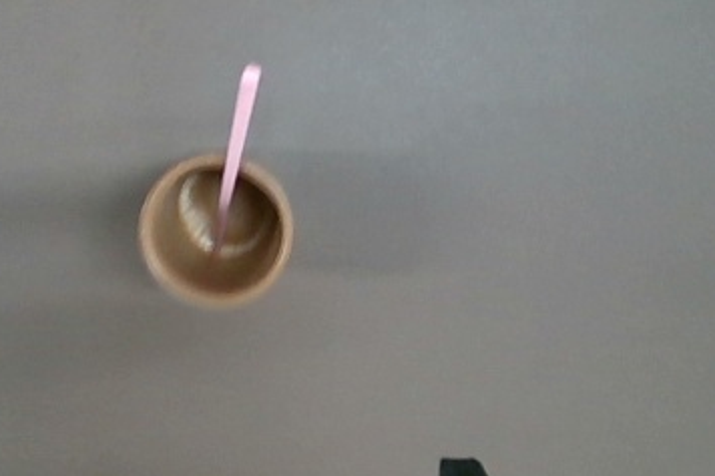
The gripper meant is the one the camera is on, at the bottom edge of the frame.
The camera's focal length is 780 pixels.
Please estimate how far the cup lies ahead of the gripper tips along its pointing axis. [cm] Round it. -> About 31 cm along the axis.
